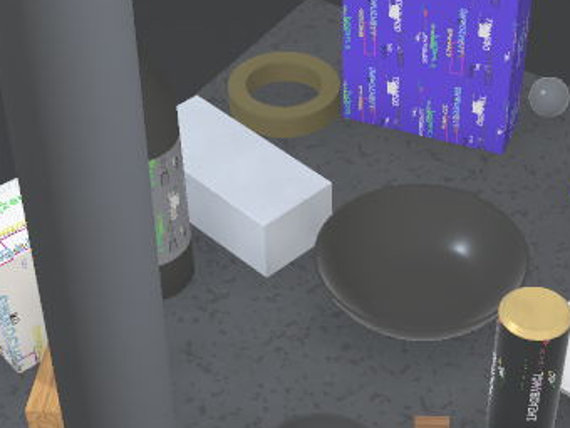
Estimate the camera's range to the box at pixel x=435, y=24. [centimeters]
120.9 cm
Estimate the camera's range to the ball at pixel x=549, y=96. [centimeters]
128.9 cm
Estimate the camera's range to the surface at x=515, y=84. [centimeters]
124.9 cm
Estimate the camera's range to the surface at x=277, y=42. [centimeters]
142.3 cm
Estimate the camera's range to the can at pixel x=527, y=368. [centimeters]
93.5 cm
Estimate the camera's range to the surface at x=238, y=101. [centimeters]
130.7 cm
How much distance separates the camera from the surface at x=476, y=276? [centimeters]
113.7 cm
